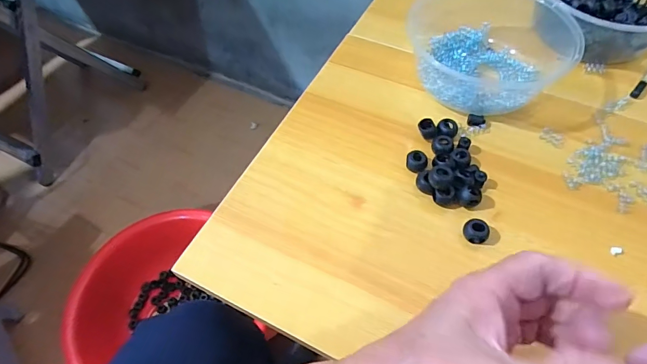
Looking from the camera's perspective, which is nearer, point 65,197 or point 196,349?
point 196,349

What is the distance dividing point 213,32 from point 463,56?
773mm

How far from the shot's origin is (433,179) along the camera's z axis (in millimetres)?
291

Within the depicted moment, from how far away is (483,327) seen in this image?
0.540ft

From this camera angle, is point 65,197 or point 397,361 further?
point 65,197

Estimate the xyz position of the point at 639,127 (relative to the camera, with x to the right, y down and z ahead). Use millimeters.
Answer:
(266, -46, 333)

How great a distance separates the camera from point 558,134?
335 mm

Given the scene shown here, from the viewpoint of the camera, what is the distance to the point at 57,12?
3.899ft

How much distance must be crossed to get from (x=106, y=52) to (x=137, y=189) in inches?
22.05

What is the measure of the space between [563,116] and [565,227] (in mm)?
112

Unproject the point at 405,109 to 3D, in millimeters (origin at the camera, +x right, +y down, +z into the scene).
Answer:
(74, -66, 357)

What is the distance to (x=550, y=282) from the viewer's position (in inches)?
7.41

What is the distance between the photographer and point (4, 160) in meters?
1.066

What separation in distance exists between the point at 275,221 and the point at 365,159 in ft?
0.302

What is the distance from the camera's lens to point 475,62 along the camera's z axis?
1.222ft

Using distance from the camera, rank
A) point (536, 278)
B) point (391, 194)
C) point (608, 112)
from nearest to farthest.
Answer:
point (536, 278) → point (391, 194) → point (608, 112)

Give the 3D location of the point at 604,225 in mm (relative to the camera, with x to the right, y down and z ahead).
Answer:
(204, 32, 288)

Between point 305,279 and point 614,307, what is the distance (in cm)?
17.2

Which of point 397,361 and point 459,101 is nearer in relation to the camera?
point 397,361

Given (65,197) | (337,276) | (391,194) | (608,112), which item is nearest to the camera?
(337,276)

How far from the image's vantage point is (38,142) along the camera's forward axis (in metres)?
0.925

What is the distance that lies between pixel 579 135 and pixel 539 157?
0.044 m

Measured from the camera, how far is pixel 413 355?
0.161 m
